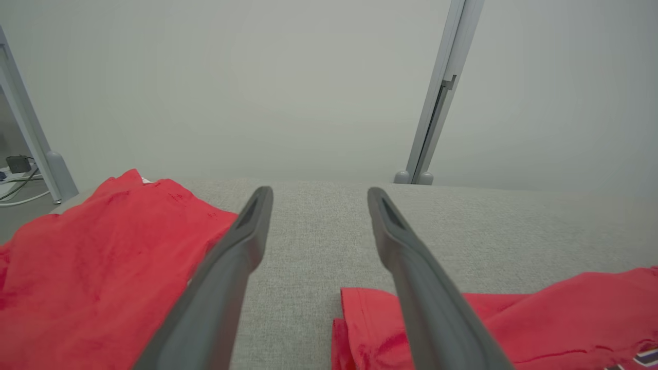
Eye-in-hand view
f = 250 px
**What's the distance to the spot at pixel (562, 56) from the camera position, in cm? Just the number.**
55.3

**What's the distance to the spot at pixel (129, 335) from the camera position, in cm? Just the number.**
15.0

**What's the distance to the spot at pixel (594, 129) from the camera position, in cm? Just the number.**
64.3

**What's the distance to the spot at pixel (293, 113) from the camera position, in cm? Just the number.**
60.9

**What's the distance to the spot at pixel (384, 310) from the camera position, in cm? Just the number.**
17.5

**What's the distance to the spot at pixel (315, 350) from the camera position, in cm? Just the number.**
17.2

**Tell me the distance from the viewpoint to the spot at pixel (333, 281). Give it in cm. Just the number.**
22.1

**The spot at pixel (129, 335) is how far from the spot at pixel (315, 350), in cm? Just the number.**
11.9

